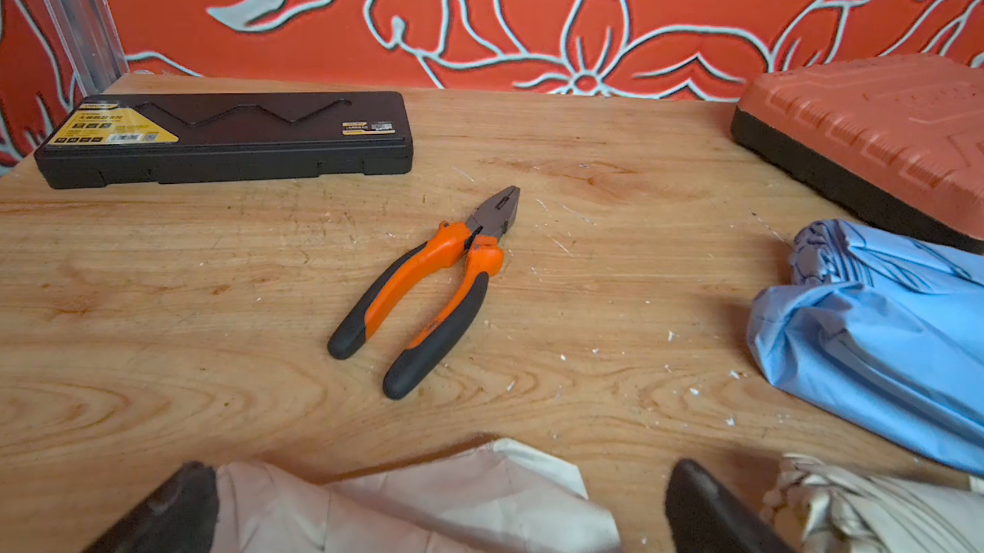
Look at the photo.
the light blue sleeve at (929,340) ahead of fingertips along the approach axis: 3.1 in
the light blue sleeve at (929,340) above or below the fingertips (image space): Above
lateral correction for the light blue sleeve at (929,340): Right
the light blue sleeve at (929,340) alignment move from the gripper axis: Right: 7.6 in / down: 1.3 in
